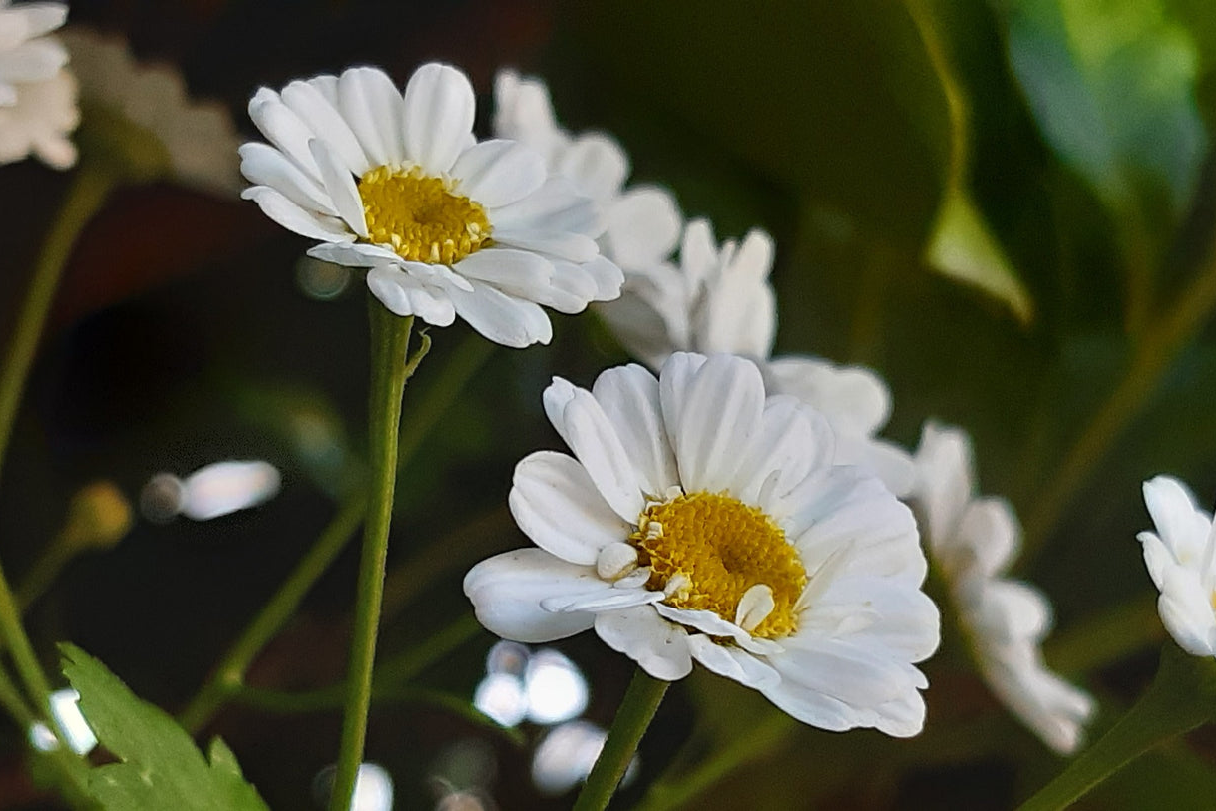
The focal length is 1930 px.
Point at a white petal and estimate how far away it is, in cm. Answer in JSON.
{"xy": [525, 594], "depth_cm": 9.2}
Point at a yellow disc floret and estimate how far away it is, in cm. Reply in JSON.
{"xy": [719, 558], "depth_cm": 9.6}
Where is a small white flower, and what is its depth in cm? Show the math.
Pixel: (719, 544)
Edge pixels: (521, 461), (936, 642)
Apparent size = √((936 − 521)² + (642 − 461)²) = 453 px
Actual size ≈ 2.2 cm
Depth = focal length × actual size / apparent size = 1930 × 2.2 / 453 = 9.4 cm
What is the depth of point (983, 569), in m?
0.133
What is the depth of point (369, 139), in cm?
10.4
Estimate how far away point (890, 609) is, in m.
0.096
